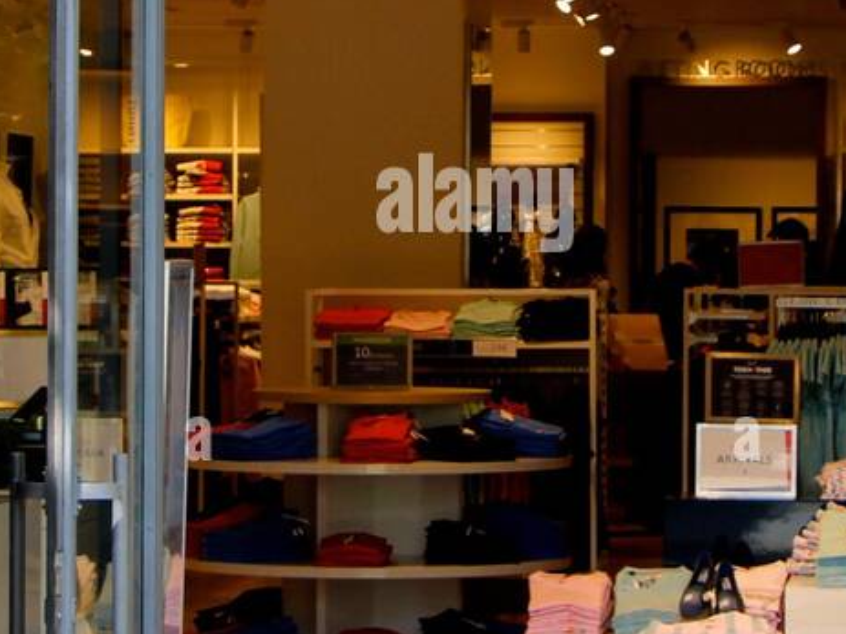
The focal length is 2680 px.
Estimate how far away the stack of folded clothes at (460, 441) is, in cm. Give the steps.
Endpoints: (416, 445), (512, 446)
Physical size ~ 37.4 cm
Size in pixels = sqrt((512 - 416)**2 + (446 - 445)**2) = 96 px
Depth = focal length * physical size / size in pixels = 2680 * 37.4 / 96 = 1044.1 cm
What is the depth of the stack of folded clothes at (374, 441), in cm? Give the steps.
Endpoints: (340, 440), (417, 440)
Physical size ~ 29.4 cm
Size in pixels = 417 - 340 = 77 px
Depth = focal length * physical size / size in pixels = 2680 * 29.4 / 77 = 1023.3 cm
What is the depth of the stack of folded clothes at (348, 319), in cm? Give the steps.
Endpoints: (314, 321), (392, 313)
Physical size ~ 33.7 cm
Size in pixels = sqrt((392 - 314)**2 + (321 - 313)**2) = 78 px
Depth = focal length * physical size / size in pixels = 2680 * 33.7 / 78 = 1157.9 cm
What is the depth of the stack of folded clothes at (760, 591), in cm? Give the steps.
Endpoints: (776, 562), (776, 629)
Physical size ~ 21.0 cm
Size in pixels = 629 - 562 = 67 px
Depth = focal length * physical size / size in pixels = 2680 * 21.0 / 67 = 840.0 cm
